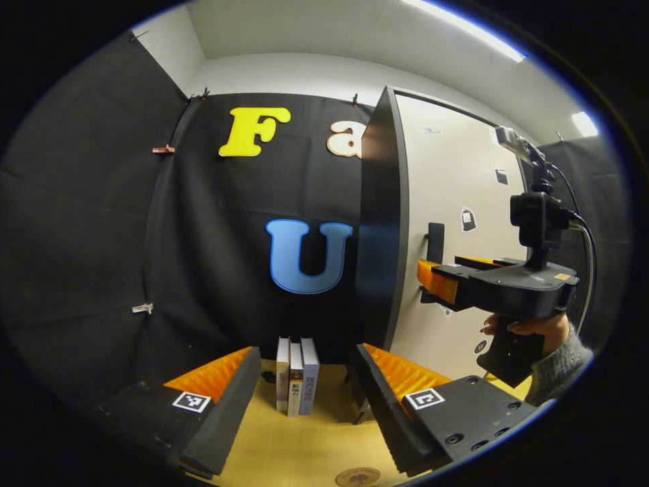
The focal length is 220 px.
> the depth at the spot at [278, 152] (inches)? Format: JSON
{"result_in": 31.2}
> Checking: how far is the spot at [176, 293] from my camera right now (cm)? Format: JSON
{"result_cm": 67.9}
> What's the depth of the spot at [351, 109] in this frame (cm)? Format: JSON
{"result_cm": 91.3}
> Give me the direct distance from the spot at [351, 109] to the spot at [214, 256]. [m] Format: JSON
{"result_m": 1.026}
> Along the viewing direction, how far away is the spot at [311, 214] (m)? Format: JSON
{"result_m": 0.814}
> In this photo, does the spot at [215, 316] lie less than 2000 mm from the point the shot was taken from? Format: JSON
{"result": true}
